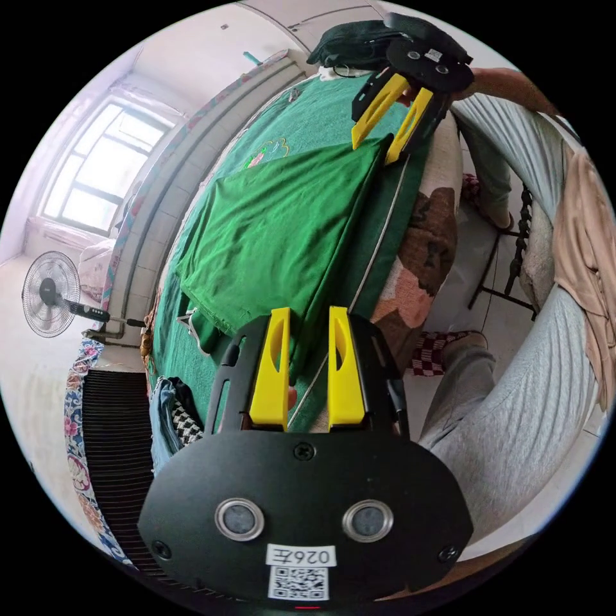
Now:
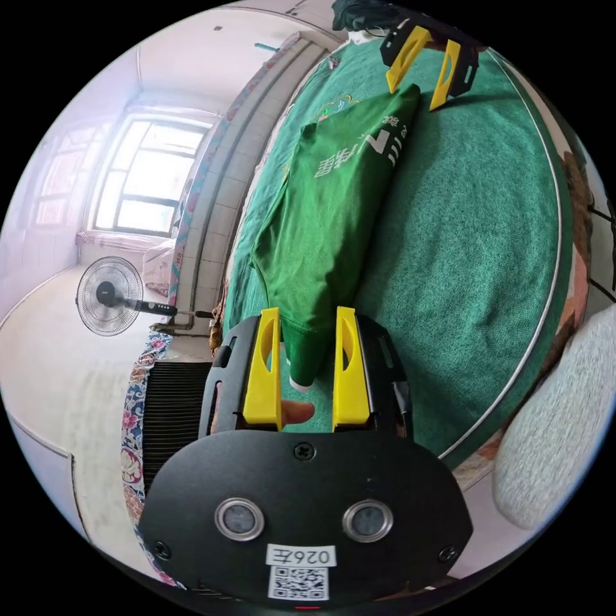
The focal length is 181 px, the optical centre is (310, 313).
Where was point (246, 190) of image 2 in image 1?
[188, 203]
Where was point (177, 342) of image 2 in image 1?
[108, 351]
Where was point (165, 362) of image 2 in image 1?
[97, 370]
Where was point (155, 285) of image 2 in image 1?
[88, 288]
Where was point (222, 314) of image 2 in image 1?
[153, 322]
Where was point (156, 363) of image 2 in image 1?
[89, 371]
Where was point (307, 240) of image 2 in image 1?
[222, 264]
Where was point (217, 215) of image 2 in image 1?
[158, 222]
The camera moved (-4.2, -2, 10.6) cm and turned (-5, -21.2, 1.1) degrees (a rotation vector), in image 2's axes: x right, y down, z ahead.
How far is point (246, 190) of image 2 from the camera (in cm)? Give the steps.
In image 1: (188, 203)
Lens distortion: too large to triangulate
Estimated depth ~ 120.6 cm
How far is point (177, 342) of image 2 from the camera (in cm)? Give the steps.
In image 1: (108, 351)
Lens distortion: too large to triangulate
Estimated depth ~ 128.3 cm
